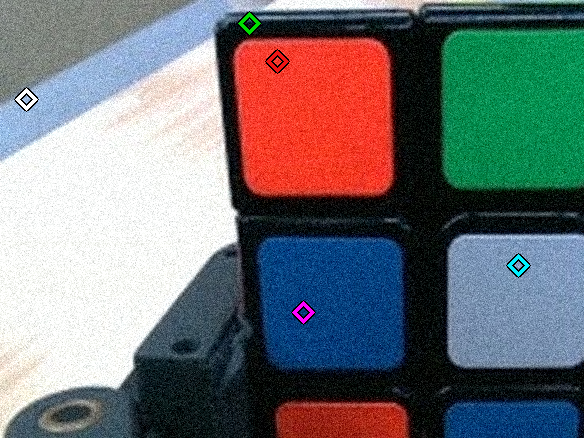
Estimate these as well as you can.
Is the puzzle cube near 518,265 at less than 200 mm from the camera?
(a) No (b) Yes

(b)

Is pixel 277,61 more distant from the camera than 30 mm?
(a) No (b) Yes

(b)

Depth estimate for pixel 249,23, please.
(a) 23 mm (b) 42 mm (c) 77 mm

(c)

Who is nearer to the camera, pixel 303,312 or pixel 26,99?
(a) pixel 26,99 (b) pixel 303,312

(b)

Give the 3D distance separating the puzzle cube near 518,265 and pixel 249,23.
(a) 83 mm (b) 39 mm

(b)

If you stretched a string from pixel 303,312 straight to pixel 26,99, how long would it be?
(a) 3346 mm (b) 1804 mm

(b)

